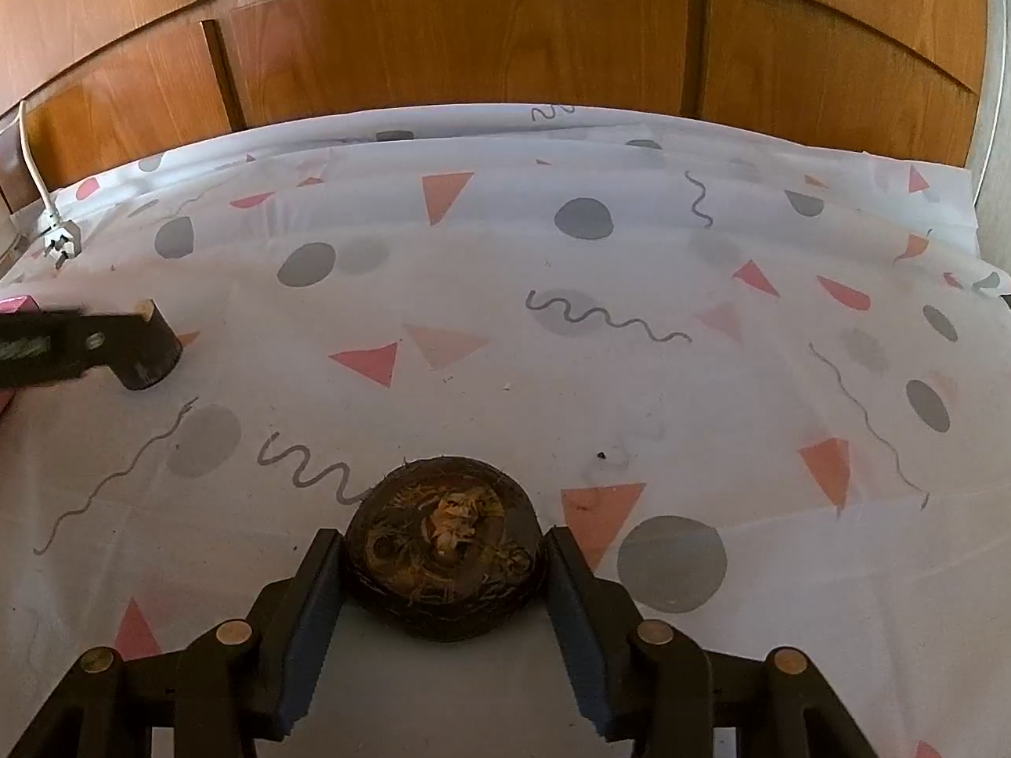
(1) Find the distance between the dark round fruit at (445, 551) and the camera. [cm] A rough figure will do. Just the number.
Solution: 10
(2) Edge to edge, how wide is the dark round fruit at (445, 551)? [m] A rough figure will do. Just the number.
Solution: 0.04
